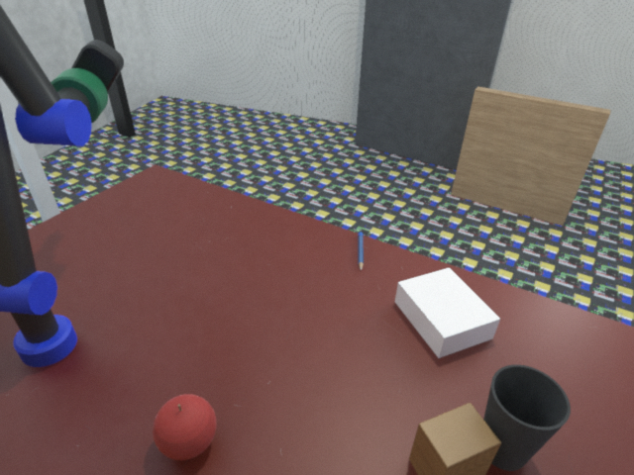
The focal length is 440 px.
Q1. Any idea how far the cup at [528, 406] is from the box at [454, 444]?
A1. 12 cm

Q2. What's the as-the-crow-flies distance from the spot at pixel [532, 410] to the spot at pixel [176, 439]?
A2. 41 cm

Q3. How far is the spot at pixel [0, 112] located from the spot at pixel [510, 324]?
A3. 75 cm

